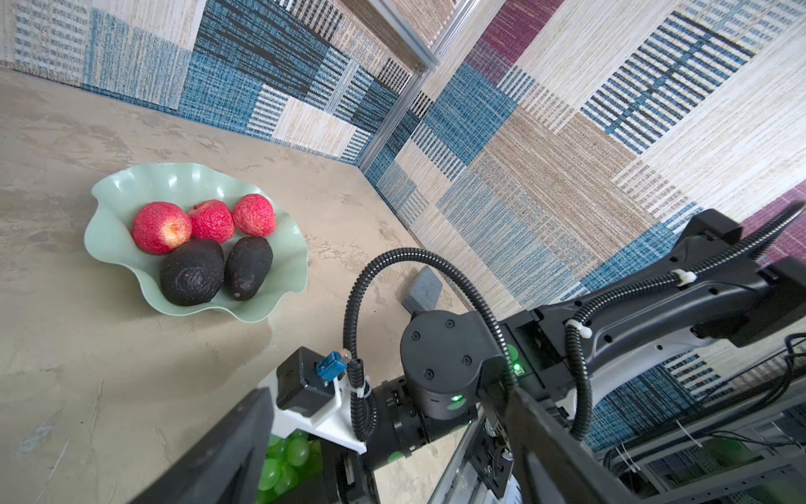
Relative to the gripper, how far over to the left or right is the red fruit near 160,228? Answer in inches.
9.4 in left.

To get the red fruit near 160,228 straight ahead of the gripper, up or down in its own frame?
Down.

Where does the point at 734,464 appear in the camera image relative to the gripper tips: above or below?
Below.

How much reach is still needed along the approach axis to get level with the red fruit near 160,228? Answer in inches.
8.6 in.

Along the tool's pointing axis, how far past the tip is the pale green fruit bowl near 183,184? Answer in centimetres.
30.2 cm.

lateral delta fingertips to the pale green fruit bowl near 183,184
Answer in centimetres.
26.1 cm left.

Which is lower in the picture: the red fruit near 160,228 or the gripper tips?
The gripper tips.

